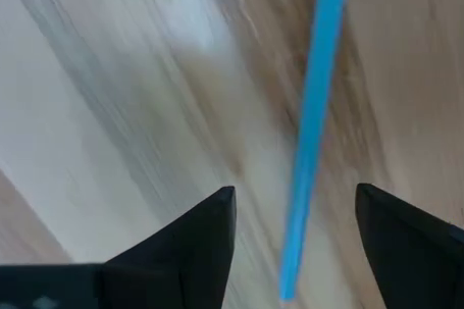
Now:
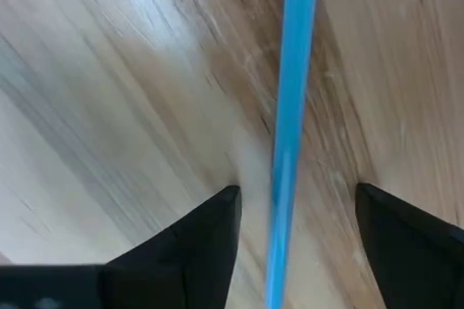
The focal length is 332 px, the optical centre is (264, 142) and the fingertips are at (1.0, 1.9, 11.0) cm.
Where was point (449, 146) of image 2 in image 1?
[456, 148]
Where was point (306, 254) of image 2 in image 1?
[320, 248]
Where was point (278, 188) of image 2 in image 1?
[298, 179]
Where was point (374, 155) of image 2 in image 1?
[387, 154]
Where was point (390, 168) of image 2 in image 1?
[400, 166]
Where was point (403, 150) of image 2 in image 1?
[413, 150]
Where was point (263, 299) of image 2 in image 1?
[276, 286]
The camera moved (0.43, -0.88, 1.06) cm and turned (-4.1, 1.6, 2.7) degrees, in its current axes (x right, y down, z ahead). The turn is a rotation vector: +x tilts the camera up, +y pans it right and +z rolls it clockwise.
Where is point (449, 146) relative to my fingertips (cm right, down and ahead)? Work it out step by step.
In image 1: (456, 148)
Lens distortion: small
With the camera's turn undone = (456, 148) rotated by (4.1, -1.6, -2.7) degrees = (444, 116)
Shift in y = 116 − 146 = -30 px
Pixels from centre = 116 − 142 = -26 px
Depth = (focal length × move down − pixels from centre × move ahead) ÷ shift = (332 × (-0.88) − (-26) × 1.06) ÷ (-30) = (-292.16 − (-27.56)) ÷ (-30) = -264.6 ÷ (-30) = 8.8 cm
Right of the camera = (x − centre x) × depth ÷ focal length = (449 − 264) × 8.8 ÷ 332 = 4.9 cm
Down from the camera = (y − centre y) × depth ÷ focal length = (146 − 142) × 8.8 ÷ 332 = 0.1 cm
From the fingertips = (right, down, depth) − fingertips = (4.9, 0.1, 8.8) − (1.0, 1.9, 11.0) = (3.9, -1.8, -2.2) cm
Would the fingertips close on that exact spot? no
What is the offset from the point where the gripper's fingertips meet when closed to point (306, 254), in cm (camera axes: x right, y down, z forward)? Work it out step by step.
In image 1: (320, 248)
Lens distortion: small
With the camera's turn undone = (320, 248) rotated by (4.1, -1.6, -2.7) degrees = (314, 220)
Shift in y = 220 − 254 = -34 px
Pixels from centre = 220 − 142 = 78 px
Depth = (focal length × move down − pixels from centre × move ahead) ÷ shift = (332 × (-0.88) − 78 × 1.06) ÷ (-34) = (-292.16 − 82.68) ÷ (-34) = -374.84 ÷ (-34) = 11.0 cm
Right of the camera = (x − centre x) × depth ÷ focal length = (306 − 264) × 11.0 ÷ 332 = 1.4 cm
Down from the camera = (y − centre y) × depth ÷ focal length = (254 − 142) × 11.0 ÷ 332 = 3.7 cm
From the fingertips = (right, down, depth) − fingertips = (1.4, 3.7, 11.0) − (1.0, 1.9, 11.0) = (0.4, 1.8, 0.0) cm
Would the fingertips close on that exact spot? maybe
